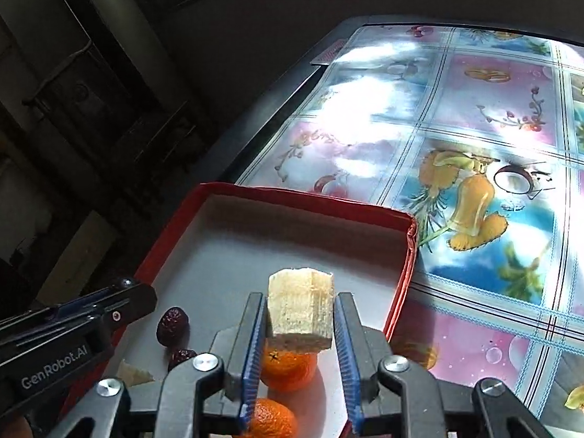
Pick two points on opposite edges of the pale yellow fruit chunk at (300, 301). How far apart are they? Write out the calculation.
True size ~ 3.4 cm
Endpoints: (299, 354), (302, 268)
Size in pixels = sqrt((302 - 299)**2 + (354 - 268)**2) = 86 px
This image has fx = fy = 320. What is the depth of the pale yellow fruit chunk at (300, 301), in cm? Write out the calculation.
Depth = focal length * true size / size in pixels = 320 * 3.4 / 86 = 12.7 cm
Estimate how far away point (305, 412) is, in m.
0.163
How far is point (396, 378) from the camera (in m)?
0.071
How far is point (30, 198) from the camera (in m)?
1.375
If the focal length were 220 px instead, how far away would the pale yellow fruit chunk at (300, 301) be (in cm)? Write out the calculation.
Depth = focal length * true size / size in pixels = 220 * 3.4 / 86 = 8.7 cm
